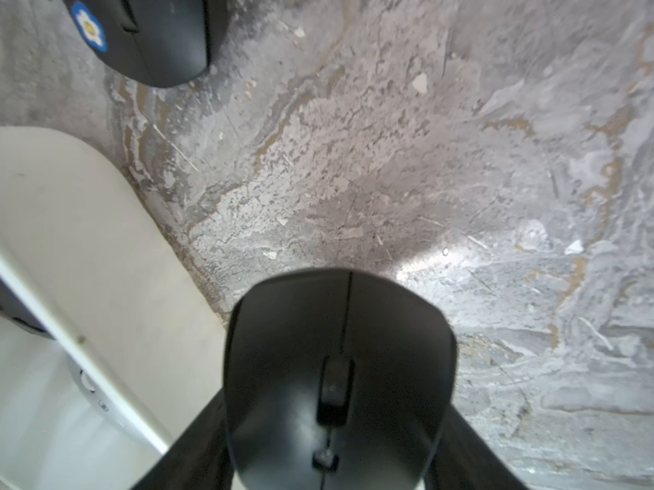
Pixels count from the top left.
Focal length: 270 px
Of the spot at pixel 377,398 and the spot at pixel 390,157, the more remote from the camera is the spot at pixel 390,157.
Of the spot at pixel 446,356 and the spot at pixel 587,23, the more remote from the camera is the spot at pixel 587,23.
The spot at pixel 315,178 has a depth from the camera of five inches.
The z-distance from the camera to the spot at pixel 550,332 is five inches.
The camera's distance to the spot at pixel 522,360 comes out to five inches.
